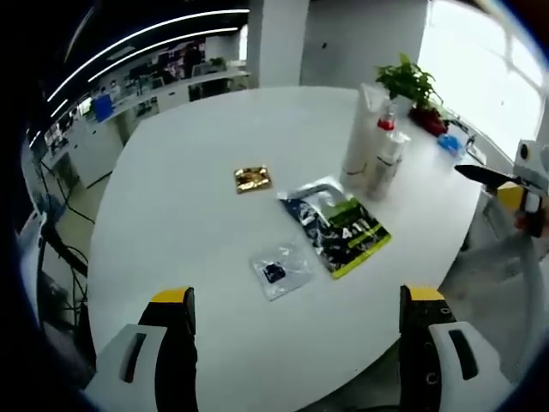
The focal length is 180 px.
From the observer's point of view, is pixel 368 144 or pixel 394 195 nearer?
pixel 368 144

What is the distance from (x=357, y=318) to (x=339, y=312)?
24 millimetres

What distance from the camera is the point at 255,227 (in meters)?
0.252

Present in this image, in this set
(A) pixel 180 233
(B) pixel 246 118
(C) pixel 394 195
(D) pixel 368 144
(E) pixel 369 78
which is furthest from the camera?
(E) pixel 369 78

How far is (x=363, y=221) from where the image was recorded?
26.5 centimetres

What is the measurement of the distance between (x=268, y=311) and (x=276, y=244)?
0.292 feet

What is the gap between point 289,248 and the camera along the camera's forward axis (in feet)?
0.766

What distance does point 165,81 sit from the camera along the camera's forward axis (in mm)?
2245

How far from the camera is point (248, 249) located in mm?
229

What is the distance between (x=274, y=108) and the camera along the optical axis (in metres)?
0.607

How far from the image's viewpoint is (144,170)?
0.334m

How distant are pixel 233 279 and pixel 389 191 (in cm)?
31.8

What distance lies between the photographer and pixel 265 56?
1.798 meters

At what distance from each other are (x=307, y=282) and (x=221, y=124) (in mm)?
522

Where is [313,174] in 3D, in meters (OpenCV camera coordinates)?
(0.041, -0.070, 0.340)

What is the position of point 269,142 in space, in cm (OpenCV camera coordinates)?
(-5.3, -16.5, 41.4)

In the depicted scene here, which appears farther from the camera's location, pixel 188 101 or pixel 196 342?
pixel 188 101
